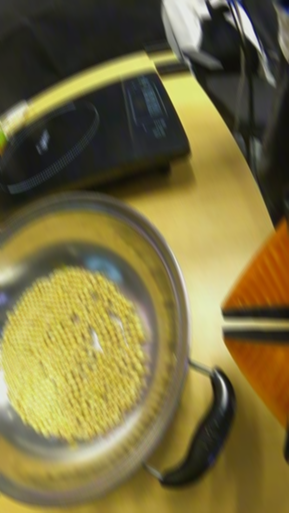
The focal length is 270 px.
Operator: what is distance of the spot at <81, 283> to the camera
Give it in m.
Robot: 0.264m
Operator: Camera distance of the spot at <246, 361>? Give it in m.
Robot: 0.113m
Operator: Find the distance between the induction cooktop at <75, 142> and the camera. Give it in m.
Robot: 0.332m
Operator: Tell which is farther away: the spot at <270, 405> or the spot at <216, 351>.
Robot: the spot at <216, 351>
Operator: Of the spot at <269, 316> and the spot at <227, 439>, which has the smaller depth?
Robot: the spot at <269, 316>
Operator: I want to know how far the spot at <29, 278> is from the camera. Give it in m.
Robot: 0.274m
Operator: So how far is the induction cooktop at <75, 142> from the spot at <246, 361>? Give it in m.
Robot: 0.338m
